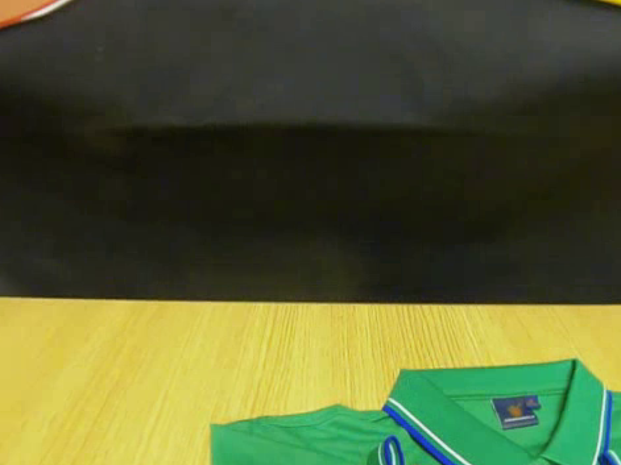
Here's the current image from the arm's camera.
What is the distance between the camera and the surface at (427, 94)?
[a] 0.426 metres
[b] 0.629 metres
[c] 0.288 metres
[c] 0.288 metres
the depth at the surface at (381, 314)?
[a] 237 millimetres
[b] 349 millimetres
[b] 349 millimetres
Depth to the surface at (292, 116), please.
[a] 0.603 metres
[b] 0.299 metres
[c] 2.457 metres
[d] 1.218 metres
[b] 0.299 metres
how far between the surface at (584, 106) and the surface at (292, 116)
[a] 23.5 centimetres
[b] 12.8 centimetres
[a] 23.5 centimetres
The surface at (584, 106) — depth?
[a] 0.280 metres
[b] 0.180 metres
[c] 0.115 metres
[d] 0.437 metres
[a] 0.280 metres
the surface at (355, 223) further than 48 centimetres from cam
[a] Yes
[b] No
[b] No
